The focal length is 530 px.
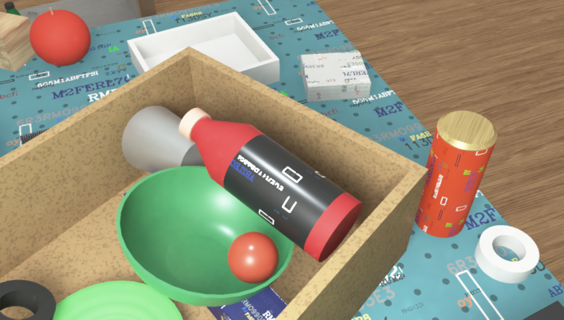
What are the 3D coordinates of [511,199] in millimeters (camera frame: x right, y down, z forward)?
(734, 126, 1702)

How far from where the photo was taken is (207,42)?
0.81 m

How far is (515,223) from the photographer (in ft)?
5.36

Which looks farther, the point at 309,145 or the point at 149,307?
the point at 309,145

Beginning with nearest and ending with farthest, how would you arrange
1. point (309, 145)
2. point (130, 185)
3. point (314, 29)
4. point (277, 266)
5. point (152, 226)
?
point (277, 266), point (152, 226), point (309, 145), point (130, 185), point (314, 29)

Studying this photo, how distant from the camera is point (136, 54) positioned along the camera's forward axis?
73.4 cm

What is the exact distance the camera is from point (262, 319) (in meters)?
0.45

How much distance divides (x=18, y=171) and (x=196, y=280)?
0.19m

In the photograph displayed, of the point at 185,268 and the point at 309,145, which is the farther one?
the point at 309,145

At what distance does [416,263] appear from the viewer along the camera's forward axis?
0.54 m

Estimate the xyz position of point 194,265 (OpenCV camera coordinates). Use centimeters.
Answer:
(-7.7, 9.3, 46.8)

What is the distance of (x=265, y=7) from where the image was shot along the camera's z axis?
891 millimetres

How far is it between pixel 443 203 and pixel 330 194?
0.489 feet

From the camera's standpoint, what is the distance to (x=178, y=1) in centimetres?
260.4

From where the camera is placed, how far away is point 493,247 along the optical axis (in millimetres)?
548

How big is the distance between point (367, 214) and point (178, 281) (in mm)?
198

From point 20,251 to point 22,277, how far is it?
0.03 meters
